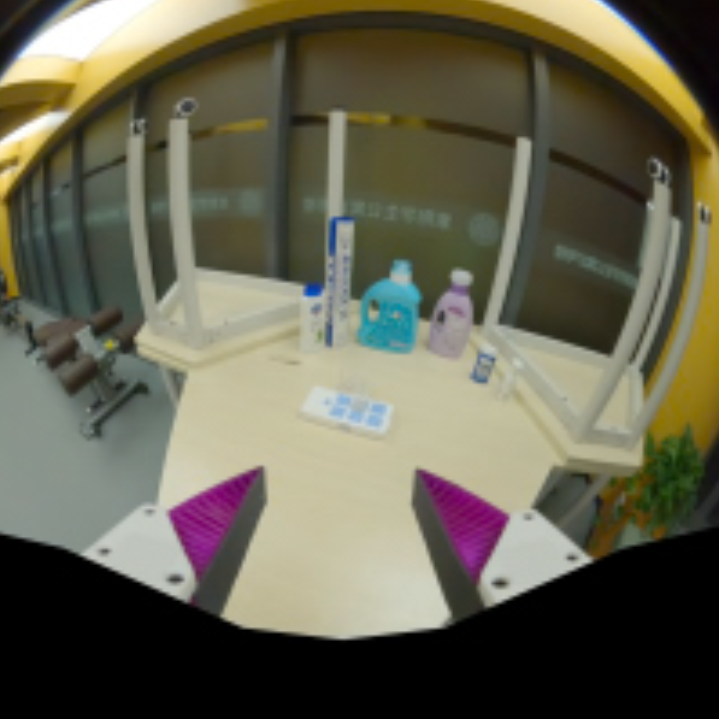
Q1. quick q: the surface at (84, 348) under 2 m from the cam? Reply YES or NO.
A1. YES

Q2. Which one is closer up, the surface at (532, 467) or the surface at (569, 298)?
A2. The surface at (532, 467) is the nearer one.

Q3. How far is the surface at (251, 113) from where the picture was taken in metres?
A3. Somewhere near 0.969 m.

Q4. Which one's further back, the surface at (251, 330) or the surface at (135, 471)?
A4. The surface at (135, 471), by depth.

